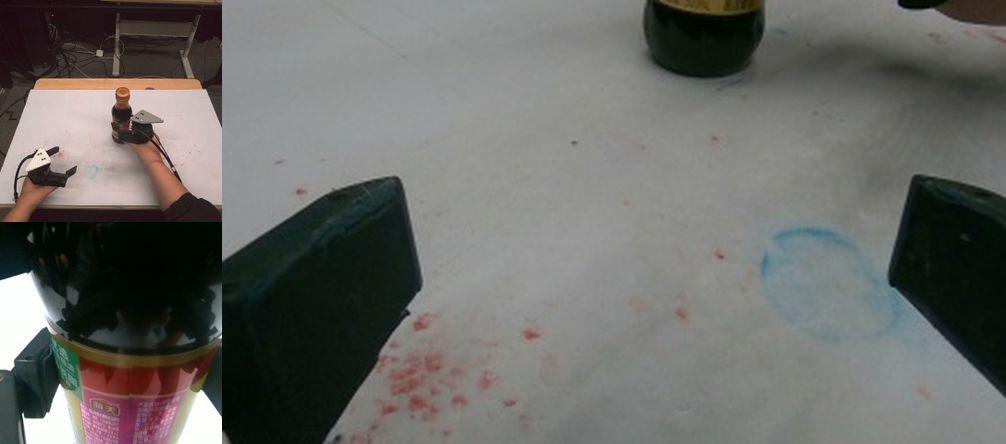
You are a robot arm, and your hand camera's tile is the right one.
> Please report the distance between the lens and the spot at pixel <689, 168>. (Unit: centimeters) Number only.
25.5
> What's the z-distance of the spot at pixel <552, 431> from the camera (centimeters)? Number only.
15.5
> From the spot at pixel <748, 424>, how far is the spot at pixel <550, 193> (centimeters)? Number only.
13.4
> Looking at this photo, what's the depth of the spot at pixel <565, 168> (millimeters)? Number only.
247
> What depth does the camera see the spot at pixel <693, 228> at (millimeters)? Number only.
225
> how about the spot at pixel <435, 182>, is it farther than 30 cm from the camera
No
